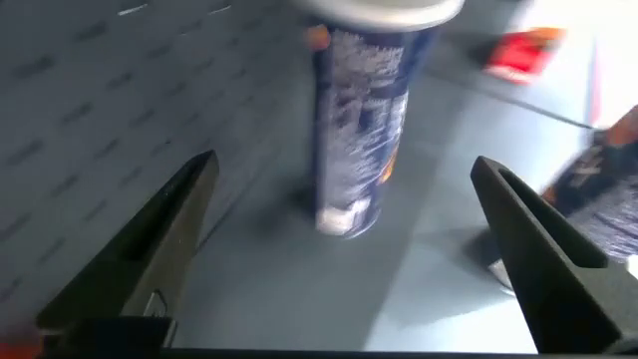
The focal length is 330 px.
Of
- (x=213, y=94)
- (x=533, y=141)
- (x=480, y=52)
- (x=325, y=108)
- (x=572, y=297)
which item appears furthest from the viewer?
(x=480, y=52)

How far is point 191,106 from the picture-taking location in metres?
0.20

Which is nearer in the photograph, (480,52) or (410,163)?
(410,163)

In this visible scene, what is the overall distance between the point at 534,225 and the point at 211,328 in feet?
0.75

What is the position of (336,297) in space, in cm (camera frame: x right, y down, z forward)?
(1.4, 8.9, 25.6)

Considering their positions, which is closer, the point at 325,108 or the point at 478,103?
the point at 325,108

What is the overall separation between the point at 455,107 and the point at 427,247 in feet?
0.60

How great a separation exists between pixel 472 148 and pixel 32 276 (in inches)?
14.16

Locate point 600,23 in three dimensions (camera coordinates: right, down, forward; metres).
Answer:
(0.436, -0.250, 0.497)

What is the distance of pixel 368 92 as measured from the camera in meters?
0.14

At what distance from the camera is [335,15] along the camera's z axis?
11.6 cm

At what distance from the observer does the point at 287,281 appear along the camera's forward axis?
26.1 cm

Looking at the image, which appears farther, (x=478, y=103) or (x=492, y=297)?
(x=478, y=103)

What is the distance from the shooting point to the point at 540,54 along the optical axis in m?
0.37

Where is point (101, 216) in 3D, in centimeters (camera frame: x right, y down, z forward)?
(-11.5, 1.7, 17.1)

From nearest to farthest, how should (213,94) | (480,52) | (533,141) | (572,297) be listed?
(572,297)
(213,94)
(533,141)
(480,52)

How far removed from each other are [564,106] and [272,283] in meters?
0.39

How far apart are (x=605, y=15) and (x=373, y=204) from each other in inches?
22.33

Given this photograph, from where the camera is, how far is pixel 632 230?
158 mm

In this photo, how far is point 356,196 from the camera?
22.0 cm

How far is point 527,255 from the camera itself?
9.2 centimetres

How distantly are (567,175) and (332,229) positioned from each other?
16.3 cm

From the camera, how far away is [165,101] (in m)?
0.18
